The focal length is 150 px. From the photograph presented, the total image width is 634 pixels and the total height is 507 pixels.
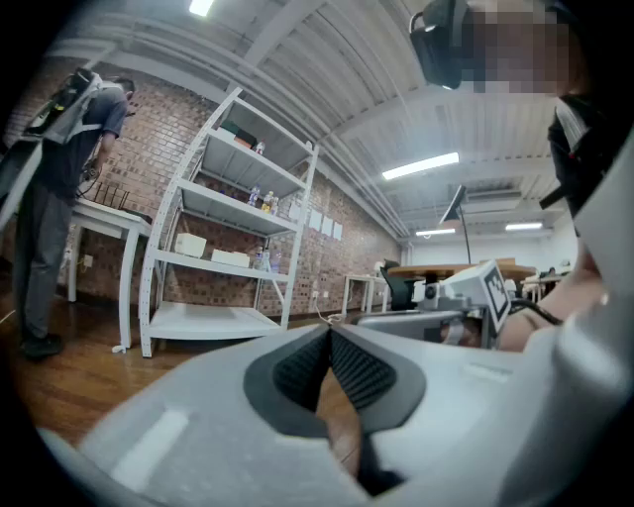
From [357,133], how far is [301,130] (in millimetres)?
773

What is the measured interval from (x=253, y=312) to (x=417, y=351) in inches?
60.35

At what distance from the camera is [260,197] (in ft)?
5.03

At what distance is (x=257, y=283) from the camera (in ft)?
5.00

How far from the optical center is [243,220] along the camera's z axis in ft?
4.02

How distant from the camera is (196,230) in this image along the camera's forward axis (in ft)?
3.72

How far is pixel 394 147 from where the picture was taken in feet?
6.77

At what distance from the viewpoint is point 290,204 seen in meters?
1.88

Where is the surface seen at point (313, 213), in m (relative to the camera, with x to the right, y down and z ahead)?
(-0.126, -0.595, 2.164)

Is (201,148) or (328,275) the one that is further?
(328,275)

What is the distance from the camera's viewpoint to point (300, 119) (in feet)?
5.18

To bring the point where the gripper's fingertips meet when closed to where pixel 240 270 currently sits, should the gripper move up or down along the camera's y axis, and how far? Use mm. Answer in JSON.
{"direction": "down", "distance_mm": 57}

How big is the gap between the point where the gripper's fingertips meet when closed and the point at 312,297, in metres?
2.06

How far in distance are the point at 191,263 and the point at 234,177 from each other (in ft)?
3.28

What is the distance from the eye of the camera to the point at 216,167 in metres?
1.10

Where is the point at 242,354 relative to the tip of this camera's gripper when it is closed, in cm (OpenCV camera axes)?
(-4.8, -0.2, -4.8)

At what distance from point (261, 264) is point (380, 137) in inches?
100.36

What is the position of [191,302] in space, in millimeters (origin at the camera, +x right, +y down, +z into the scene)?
(-1166, 439, 1056)

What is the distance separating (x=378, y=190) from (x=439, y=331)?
3129mm

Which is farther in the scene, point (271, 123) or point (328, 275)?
point (328, 275)

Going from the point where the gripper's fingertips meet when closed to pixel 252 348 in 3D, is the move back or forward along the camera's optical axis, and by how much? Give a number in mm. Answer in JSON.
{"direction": "back", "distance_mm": 42}

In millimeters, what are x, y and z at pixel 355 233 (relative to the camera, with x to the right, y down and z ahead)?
(661, -408, 2936)

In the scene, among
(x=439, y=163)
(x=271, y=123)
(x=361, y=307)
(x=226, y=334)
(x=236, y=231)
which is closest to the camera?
(x=226, y=334)

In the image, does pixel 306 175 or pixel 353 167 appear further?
pixel 353 167

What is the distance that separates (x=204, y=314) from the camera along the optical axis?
3.075 ft

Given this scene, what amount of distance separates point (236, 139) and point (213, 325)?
1322mm

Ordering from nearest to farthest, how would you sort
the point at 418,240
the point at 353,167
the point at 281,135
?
the point at 281,135
the point at 353,167
the point at 418,240
